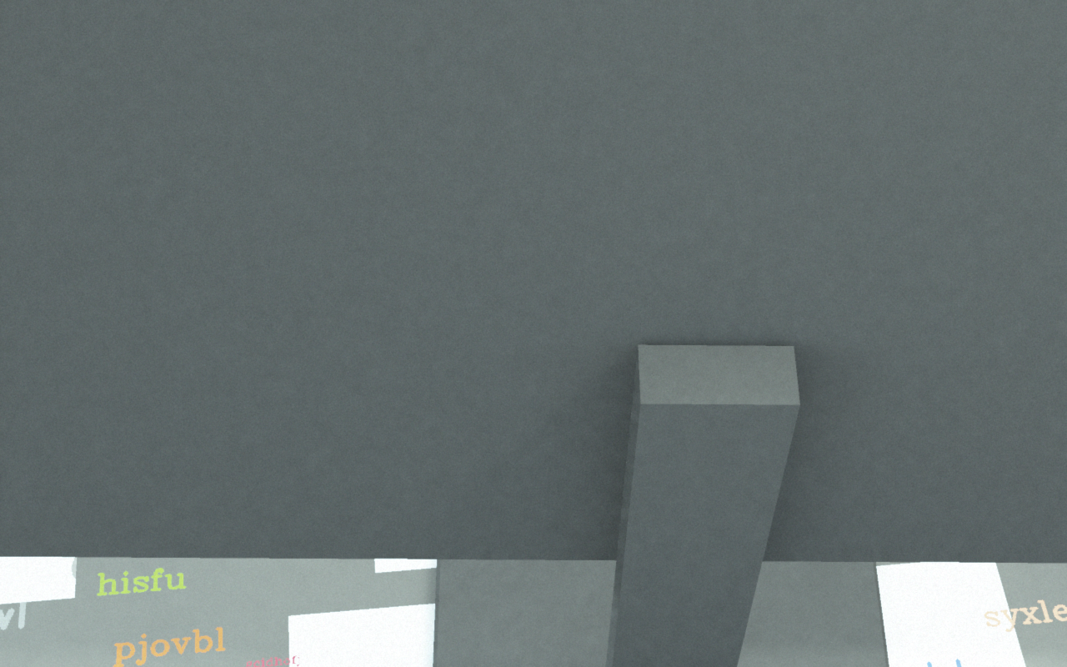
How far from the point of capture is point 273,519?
2.343 ft

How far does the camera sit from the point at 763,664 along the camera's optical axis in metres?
0.83

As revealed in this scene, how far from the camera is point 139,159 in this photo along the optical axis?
0.54m

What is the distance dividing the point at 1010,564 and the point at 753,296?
0.36 meters

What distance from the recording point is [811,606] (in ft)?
2.80

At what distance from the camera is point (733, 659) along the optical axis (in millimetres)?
760

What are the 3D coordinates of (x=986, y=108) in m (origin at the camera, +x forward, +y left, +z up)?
(0.518, -0.135, 0.067)

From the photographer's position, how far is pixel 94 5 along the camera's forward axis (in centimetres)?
48.5

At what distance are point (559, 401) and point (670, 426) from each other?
5.2cm

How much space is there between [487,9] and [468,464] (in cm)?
24.1

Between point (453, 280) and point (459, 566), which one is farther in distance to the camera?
point (459, 566)

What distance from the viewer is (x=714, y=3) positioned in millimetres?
484

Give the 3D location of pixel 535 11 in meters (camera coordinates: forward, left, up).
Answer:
(0.486, -0.001, 0.090)

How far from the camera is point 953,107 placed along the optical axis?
0.52 m

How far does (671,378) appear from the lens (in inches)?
23.79

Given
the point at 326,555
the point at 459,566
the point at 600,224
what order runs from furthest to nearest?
1. the point at 459,566
2. the point at 326,555
3. the point at 600,224

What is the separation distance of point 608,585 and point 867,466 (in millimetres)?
214

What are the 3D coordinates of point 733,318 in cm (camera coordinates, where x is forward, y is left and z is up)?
(60.3, -6.9, 0.5)

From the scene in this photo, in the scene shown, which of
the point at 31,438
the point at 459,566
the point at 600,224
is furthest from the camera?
the point at 459,566

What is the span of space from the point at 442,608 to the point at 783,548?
19.6 cm

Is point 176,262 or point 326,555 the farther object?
point 326,555

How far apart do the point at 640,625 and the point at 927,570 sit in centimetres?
21.0

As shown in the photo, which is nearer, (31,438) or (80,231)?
(80,231)
